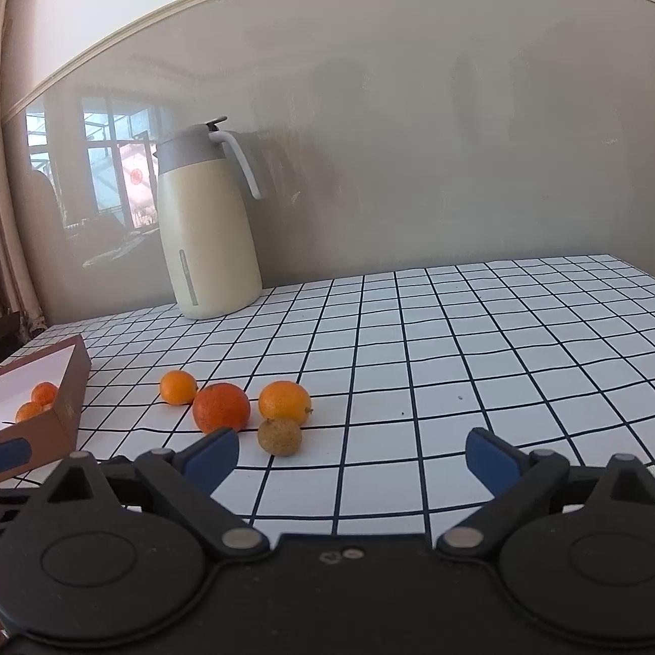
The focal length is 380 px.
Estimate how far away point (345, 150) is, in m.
0.52
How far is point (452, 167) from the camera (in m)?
0.52
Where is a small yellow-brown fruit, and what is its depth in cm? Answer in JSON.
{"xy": [277, 435], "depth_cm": 22.2}
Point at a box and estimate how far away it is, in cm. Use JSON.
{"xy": [56, 360], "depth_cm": 38.2}
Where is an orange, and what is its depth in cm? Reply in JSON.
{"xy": [218, 405], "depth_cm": 24.5}
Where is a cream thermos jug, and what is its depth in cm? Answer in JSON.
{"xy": [207, 244], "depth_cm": 46.0}
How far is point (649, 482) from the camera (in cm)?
6.4
